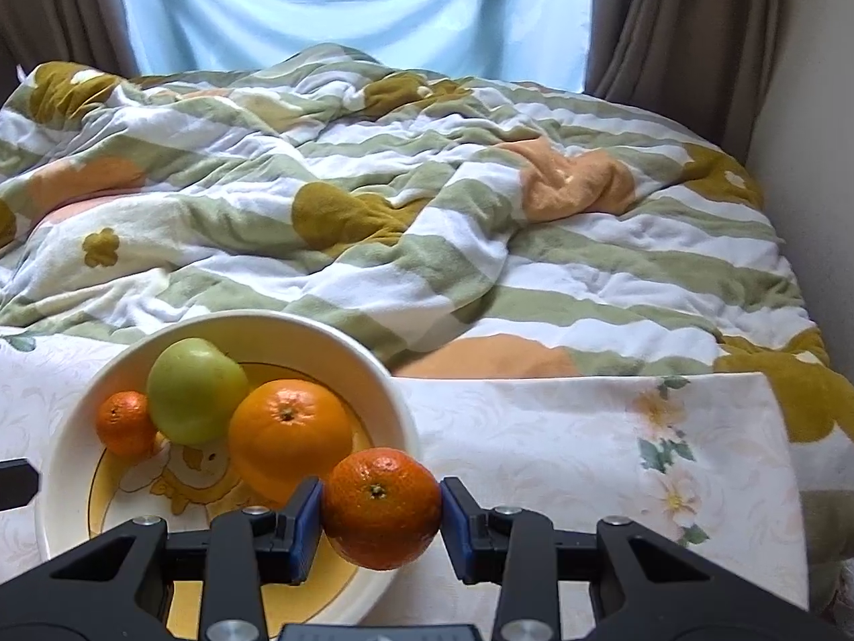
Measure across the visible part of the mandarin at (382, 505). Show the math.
Physical span ≈ 3.2 cm
Endpoints: (382, 447), (382, 570)
Span in pixels = 570 − 447 = 123 px
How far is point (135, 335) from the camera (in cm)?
54.5
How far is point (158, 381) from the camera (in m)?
0.230
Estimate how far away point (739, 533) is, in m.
0.203
